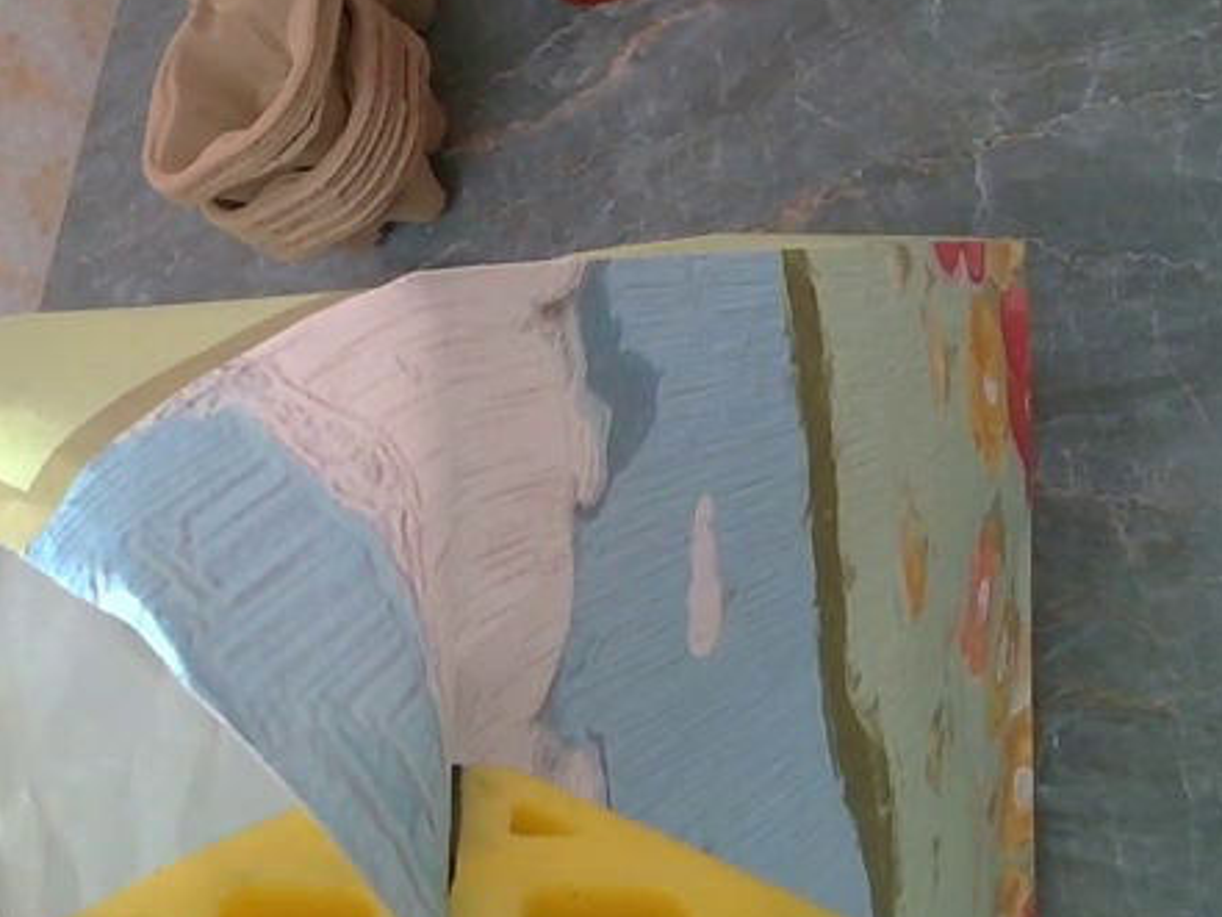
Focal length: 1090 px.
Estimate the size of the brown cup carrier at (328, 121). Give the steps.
Actual size ~ 13.4 cm
Edge pixels: (174, 36), (436, 182)
Apparent size = sqrt((436 - 174)**2 + (182 - 36)**2) = 300 px
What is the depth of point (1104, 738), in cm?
29.3
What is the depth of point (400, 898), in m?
0.068
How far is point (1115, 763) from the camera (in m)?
0.290
